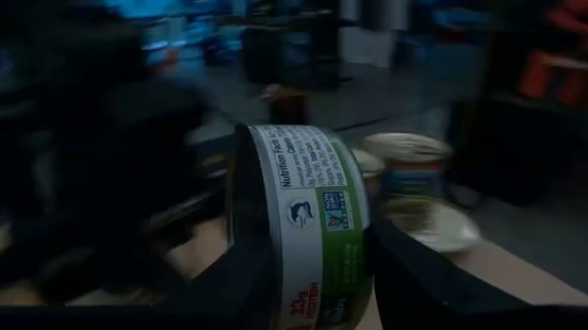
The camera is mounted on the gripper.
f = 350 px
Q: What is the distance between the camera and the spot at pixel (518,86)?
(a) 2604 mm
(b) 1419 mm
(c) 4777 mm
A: (a)
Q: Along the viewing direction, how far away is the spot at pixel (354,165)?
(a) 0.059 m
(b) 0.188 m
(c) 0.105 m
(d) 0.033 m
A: (c)
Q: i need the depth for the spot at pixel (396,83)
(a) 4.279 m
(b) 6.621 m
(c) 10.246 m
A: (a)
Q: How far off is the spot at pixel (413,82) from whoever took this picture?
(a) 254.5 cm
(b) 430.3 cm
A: (b)
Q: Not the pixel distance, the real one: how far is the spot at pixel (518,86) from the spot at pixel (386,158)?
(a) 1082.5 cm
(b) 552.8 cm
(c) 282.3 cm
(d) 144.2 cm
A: (c)
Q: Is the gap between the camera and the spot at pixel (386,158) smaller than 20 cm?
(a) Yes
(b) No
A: (b)
